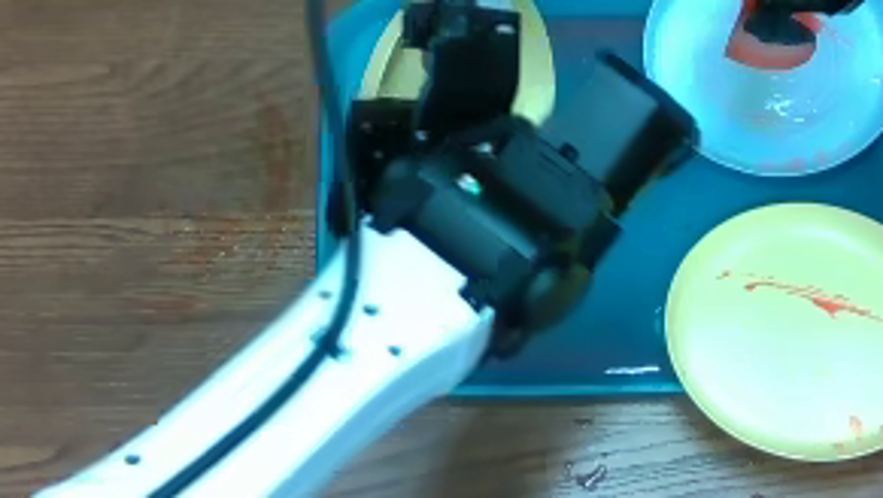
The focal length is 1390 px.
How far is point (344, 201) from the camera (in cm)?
67.4
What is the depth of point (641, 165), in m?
0.613
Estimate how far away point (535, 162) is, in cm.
59.4
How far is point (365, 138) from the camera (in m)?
0.664
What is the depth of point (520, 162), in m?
0.595
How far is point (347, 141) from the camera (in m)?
0.663
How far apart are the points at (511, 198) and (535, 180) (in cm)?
5.3
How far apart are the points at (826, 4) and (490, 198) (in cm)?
30.5
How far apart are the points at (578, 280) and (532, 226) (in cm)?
5.4
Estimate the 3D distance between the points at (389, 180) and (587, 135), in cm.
9.9
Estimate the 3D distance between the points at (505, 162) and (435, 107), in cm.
12.0
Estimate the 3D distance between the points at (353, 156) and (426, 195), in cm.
14.0
